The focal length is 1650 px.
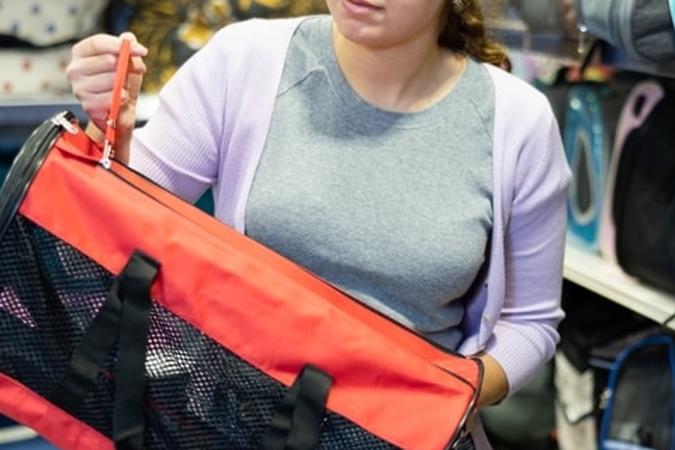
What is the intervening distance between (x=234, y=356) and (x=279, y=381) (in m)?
0.06

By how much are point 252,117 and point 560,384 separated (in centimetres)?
140

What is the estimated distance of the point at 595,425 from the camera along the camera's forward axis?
3.01 metres

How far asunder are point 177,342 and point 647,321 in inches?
61.6

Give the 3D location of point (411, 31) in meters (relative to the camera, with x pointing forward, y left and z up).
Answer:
(1.92, -0.09, 0.23)

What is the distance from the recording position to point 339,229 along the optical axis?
6.21 ft

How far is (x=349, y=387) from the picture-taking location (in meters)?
1.80

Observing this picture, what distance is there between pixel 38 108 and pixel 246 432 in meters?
1.75

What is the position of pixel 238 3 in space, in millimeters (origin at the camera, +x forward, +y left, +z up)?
(3623, 217, 485)

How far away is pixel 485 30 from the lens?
2.09 metres

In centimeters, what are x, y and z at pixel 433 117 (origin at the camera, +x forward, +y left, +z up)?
(196, -12, 13)

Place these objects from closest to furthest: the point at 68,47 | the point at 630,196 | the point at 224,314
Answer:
the point at 224,314, the point at 630,196, the point at 68,47

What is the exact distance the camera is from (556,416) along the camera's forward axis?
10.8 feet

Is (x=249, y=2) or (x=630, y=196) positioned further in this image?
(x=249, y=2)

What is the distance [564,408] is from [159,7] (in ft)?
4.16

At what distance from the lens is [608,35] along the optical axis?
268 centimetres

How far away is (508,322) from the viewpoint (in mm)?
2039

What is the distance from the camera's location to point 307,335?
1791 mm

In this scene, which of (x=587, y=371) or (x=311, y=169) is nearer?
(x=311, y=169)

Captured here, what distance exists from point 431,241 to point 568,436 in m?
1.31

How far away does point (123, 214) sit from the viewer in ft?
5.90

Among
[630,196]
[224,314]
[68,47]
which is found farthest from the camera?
[68,47]
